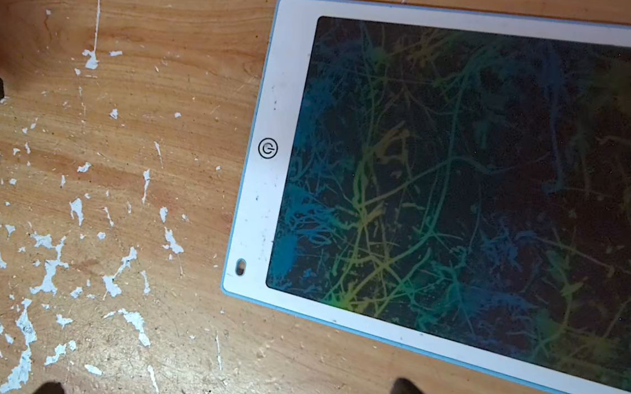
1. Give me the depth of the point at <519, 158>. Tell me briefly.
It's about 24.3 centimetres away.
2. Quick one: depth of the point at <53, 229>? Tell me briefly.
Estimated at 24.8 centimetres.
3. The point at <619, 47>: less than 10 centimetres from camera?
no
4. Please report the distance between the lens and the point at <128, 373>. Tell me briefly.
That's 24.2 centimetres.
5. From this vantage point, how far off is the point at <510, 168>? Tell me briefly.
Roughly 24.3 centimetres from the viewpoint.
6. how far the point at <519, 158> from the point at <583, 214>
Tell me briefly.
4.1 centimetres or so.
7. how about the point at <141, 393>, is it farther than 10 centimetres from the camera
yes
